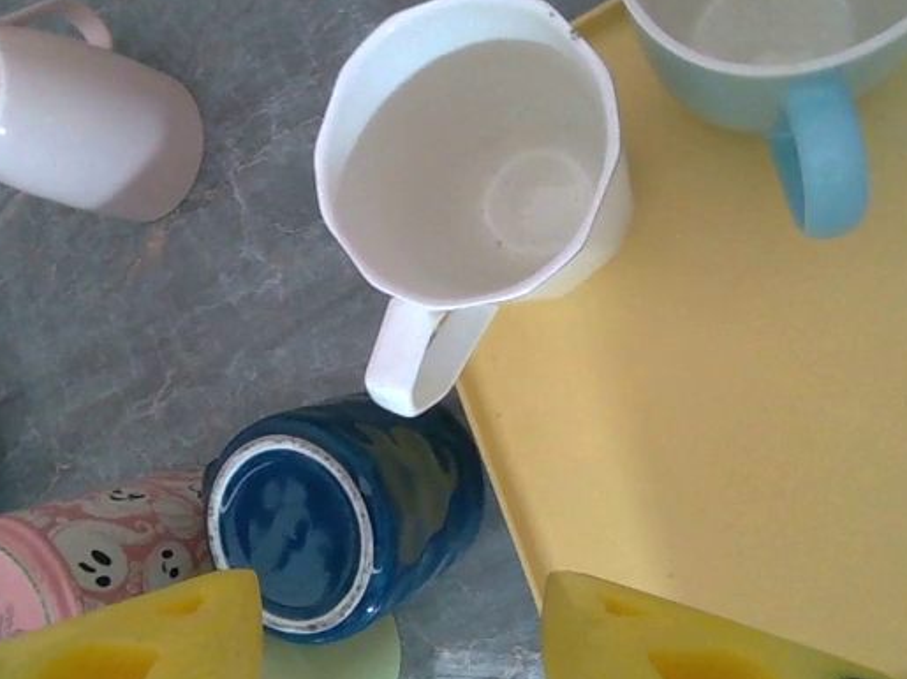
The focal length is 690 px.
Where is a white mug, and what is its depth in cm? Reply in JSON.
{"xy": [474, 178], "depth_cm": 27.0}
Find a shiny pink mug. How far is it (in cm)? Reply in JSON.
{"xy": [32, 569], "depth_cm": 25.2}
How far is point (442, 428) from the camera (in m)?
0.290
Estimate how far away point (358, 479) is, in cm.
22.9
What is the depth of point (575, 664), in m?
0.078
